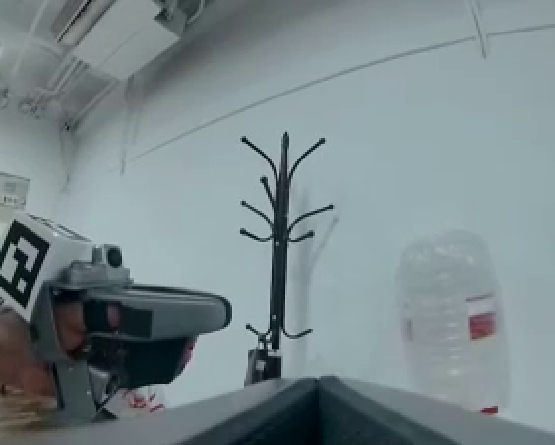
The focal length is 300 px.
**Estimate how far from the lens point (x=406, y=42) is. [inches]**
43.9

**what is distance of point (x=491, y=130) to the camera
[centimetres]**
85.6

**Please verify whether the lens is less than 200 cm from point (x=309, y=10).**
Yes.

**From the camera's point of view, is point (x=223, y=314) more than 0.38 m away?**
No.

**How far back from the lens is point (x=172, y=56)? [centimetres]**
240.8

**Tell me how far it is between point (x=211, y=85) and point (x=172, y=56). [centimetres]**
89.1

